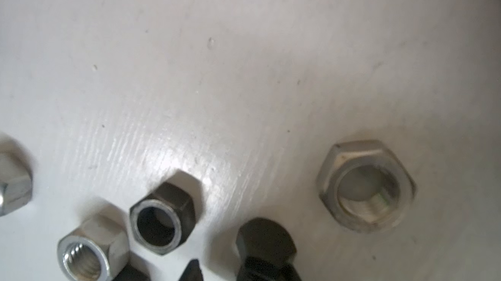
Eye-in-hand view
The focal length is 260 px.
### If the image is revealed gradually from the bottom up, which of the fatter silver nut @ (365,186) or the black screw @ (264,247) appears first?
the black screw

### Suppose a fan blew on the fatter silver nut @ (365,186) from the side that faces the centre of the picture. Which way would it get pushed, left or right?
right

